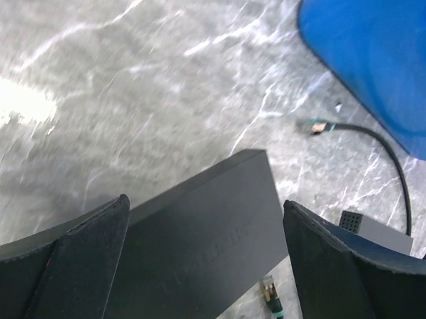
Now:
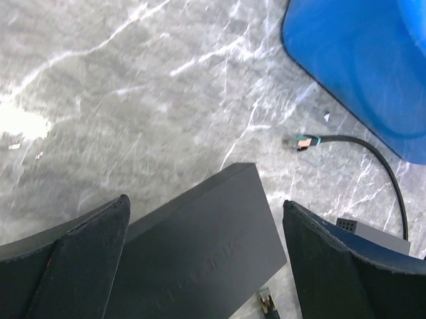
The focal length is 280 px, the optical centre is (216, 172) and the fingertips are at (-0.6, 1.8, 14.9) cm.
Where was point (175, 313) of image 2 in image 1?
[180, 296]
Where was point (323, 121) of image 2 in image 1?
[334, 111]
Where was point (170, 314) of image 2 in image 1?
[175, 296]
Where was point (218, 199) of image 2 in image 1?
[227, 185]
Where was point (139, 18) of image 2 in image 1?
out of view
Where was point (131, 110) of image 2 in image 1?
[143, 88]
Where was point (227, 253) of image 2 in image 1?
[235, 239]
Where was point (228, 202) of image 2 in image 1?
[237, 188]
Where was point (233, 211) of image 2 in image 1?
[242, 197]
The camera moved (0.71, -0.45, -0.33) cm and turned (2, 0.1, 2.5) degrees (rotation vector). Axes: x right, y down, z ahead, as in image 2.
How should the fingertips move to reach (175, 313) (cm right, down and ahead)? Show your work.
Match in image 1: (180, 296)
Lens distortion: small
With the camera's turn undone = (180, 296) rotated by (-2, -0.1, -2.5) degrees = (185, 309)
Parallax in x = 185 - 175 = 10 px
Pixels from centre = 185 - 216 = -31 px
Depth = (focal length * move right - pixels from centre * move ahead) / parallax = (280 * 0.71 - (-31) * (-0.33)) / 10 = (198.8 - 10.23) / 10 = 188.57 / 10 = 18.9 cm
Right of the camera ~ -2.8 cm
Down from the camera ~ 9.7 cm
Offset = (right, down, depth) - fingertips = (-2.8, 9.7, 18.9) - (-0.6, 1.8, 14.9) = (-2.2, 7.9, 4.0) cm
Between the fingers? no
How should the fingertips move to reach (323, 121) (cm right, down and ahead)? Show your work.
Match in image 1: (334, 111)
Lens distortion: small
With the camera's turn undone = (334, 111) rotated by (-2, -0.1, -2.5) degrees = (330, 116)
Parallax in x = 330 - 323 = 7 px, too small to triangulate
Estimated depth ~ 31.7 cm
Right of the camera = (x - centre x) * depth / focal length = (323 - 216) * 31.7 / 280 = 12.1 cm
Down from the camera = (y - centre y) * depth / focal length = (121 - 172) * 31.7 / 280 = -5.8 cm
Offset = (right, down, depth) - fingertips = (12.1, -5.8, 31.7) - (-0.6, 1.8, 14.9) = (12.7, -7.6, 16.8) cm
Between the fingers? no
